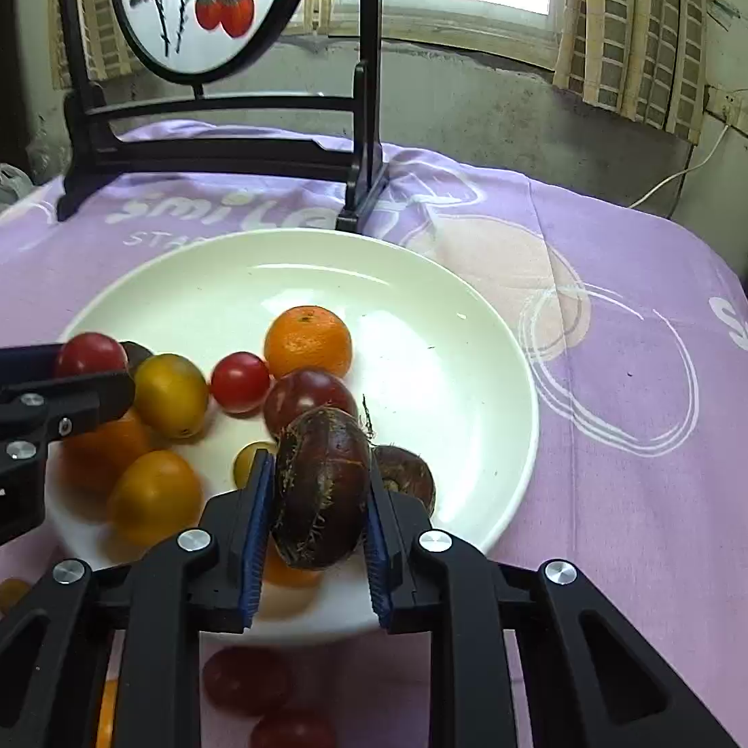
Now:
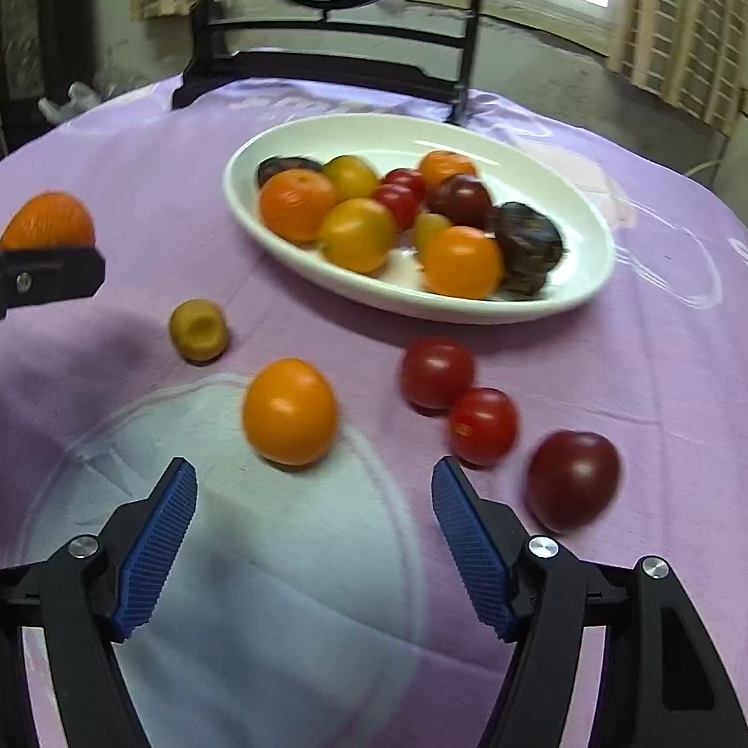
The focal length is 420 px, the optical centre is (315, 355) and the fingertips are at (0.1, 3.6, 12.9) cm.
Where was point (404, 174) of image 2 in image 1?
[243, 358]
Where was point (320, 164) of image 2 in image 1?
[140, 360]
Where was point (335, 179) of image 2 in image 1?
[145, 396]
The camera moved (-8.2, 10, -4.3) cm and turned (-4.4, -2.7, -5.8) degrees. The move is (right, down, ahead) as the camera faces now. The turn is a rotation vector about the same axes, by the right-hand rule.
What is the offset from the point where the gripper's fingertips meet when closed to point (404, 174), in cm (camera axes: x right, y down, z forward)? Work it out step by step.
Match in image 1: (243, 358)
Lens distortion: too large to triangulate
Depth ≈ 24.1 cm
Right of the camera ≈ 5.6 cm
Down from the camera ≈ -11.4 cm
Offset = (right, down, depth) - fingertips = (5.6, -11.4, 24.1) - (0.1, 3.6, 12.9) = (5.5, -15.0, 11.2) cm
If I closed now, would that point be between the fingertips? no
